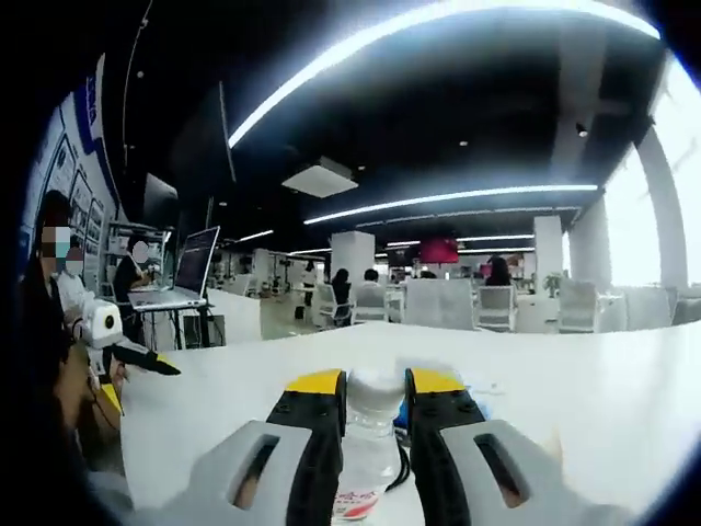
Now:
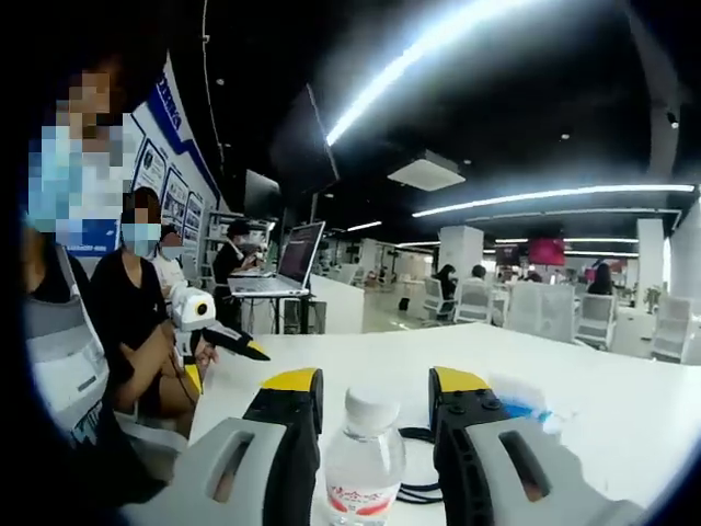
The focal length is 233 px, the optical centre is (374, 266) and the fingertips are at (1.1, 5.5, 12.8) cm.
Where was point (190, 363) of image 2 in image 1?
[105, 382]
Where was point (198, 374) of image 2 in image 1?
[116, 394]
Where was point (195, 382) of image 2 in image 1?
[114, 403]
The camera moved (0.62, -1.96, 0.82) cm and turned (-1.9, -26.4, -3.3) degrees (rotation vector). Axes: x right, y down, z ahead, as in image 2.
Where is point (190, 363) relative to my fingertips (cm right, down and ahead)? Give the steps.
Match in image 1: (105, 382)
Lens distortion: too large to triangulate
Depth ≈ 20.9 cm
Right of the camera ≈ -23.7 cm
Down from the camera ≈ 12.5 cm
From the fingertips = (right, down, depth) - fingertips = (-23.7, 12.5, 20.9) - (1.1, 5.5, 12.8) = (-24.8, 7.0, 8.1) cm
Would the fingertips close on that exact spot? no
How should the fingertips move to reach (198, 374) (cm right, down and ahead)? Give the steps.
Match in image 1: (116, 394)
Lens distortion: too large to triangulate
Depth ≈ 20.3 cm
Right of the camera ≈ -21.7 cm
Down from the camera ≈ 13.3 cm
From the fingertips = (right, down, depth) - fingertips = (-21.7, 13.3, 20.3) - (1.1, 5.5, 12.8) = (-22.8, 7.8, 7.5) cm
Would the fingertips close on that exact spot? no
